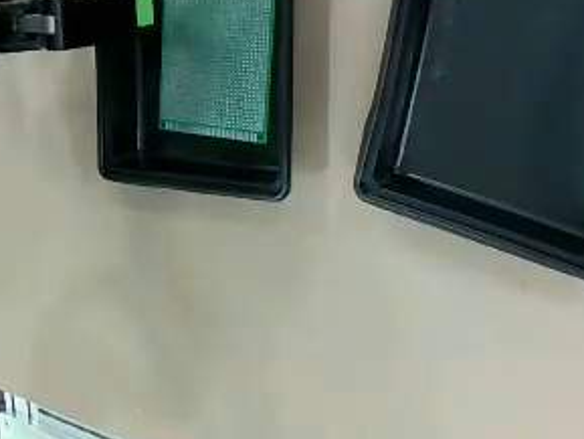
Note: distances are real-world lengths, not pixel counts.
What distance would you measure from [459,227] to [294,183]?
0.114m

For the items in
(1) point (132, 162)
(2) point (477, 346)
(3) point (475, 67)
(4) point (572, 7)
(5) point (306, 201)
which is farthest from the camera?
(1) point (132, 162)

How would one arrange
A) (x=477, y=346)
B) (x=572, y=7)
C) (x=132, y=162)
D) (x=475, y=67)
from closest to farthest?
(x=572, y=7) → (x=475, y=67) → (x=477, y=346) → (x=132, y=162)

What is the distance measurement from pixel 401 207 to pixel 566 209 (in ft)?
0.288

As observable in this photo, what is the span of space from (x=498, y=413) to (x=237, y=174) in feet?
0.681

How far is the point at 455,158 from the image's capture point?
15.14 inches

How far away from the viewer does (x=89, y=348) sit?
1.774 ft

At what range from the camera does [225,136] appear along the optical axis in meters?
0.448

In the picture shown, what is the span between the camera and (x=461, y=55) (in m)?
0.373

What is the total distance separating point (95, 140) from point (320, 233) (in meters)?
0.181

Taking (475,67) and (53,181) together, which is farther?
(53,181)

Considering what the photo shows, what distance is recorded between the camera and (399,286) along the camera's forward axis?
414mm

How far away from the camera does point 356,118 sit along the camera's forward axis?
1.339 ft

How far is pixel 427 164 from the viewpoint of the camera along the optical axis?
0.392 meters

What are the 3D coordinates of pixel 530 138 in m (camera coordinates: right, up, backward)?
(0.125, 0.043, -0.364)

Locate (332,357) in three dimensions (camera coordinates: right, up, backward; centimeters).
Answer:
(2.6, -8.4, -44.2)

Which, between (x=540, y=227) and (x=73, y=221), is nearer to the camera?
(x=540, y=227)

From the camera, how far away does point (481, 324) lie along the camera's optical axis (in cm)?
39.4

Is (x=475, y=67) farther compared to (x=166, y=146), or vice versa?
(x=166, y=146)

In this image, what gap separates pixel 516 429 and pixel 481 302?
0.077 metres

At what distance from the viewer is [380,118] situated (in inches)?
14.53

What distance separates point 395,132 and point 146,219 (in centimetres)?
19.5

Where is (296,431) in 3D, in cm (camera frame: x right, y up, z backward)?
(0.5, -13.9, -46.4)
